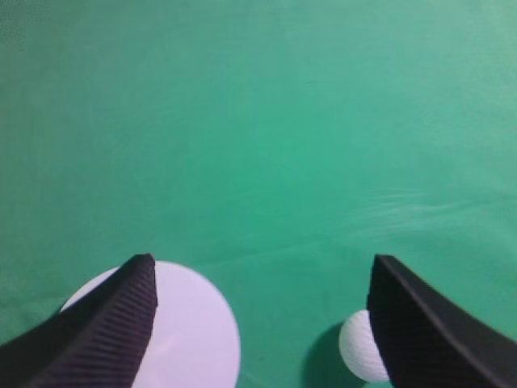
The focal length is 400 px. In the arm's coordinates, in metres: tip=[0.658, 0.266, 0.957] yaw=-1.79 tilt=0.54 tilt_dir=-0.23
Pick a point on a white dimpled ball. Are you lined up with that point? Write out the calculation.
White dimpled ball: pixel (358, 347)
Where the gripper would land: (261, 265)
Offset right in the picture ≈ 0.055 m
Offset up in the picture ≈ -0.043 m
Picture right, in the arm's axes = (cos(yaw), sin(yaw)) = (cos(-1.79), sin(-1.79)) = (-0.217, -0.976)
Picture up, in the arm's axes = (-sin(yaw), cos(yaw)) = (0.976, -0.217)
Move = offset right * picture right + offset up * picture up = 0.055 * (-0.217, -0.976) + (-0.043) * (0.976, -0.217) = (-0.054, -0.044) m
Target = tip + move = (0.658, 0.266) + (-0.054, -0.044) = (0.604, 0.222) m
Length of the move = sqrt((-0.054)^2 + (-0.044)^2) = 0.070 m
Lined up (within 0.02 m)? 0.070 >= 0.02, so no
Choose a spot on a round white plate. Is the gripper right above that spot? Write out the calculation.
Round white plate: pixel (192, 352)
Where the gripper would land: (261, 265)
Offset right in the picture ≈ -0.044 m
Offset up in the picture ≈ -0.053 m
Picture right, in the arm's axes = (cos(yaw), sin(yaw)) = (cos(-1.79), sin(-1.79)) = (-0.217, -0.976)
Picture up, in the arm's axes = (-sin(yaw), cos(yaw)) = (0.976, -0.217)
Move = offset right * picture right + offset up * picture up = -0.044 * (-0.217, -0.976) + (-0.053) * (0.976, -0.217) = (-0.042, 0.054) m
Target = tip + move = (0.658, 0.266) + (-0.042, 0.054) = (0.616, 0.320) m
Length of the move = sqrt((-0.042)^2 + 0.054^2) = 0.068 m
Lined up (within 0.02 m)? 0.068 >= 0.02, so no
